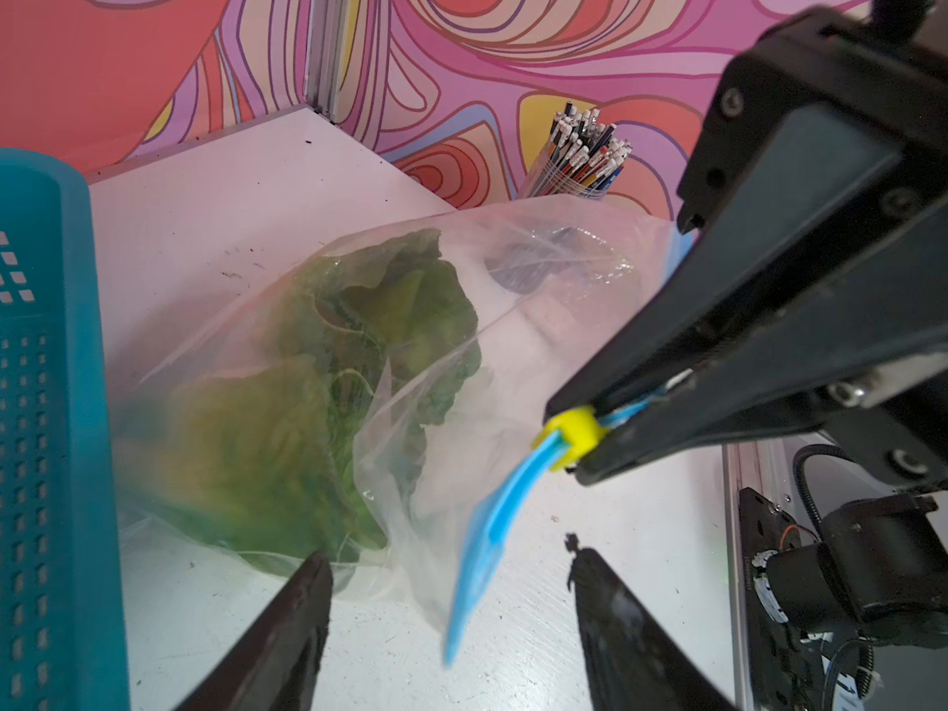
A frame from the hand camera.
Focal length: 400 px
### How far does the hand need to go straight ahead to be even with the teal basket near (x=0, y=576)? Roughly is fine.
0.08 metres

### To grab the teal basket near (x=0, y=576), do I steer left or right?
left

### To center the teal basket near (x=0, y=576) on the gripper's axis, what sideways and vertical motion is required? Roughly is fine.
left: 0.24 metres; down: 0.11 metres

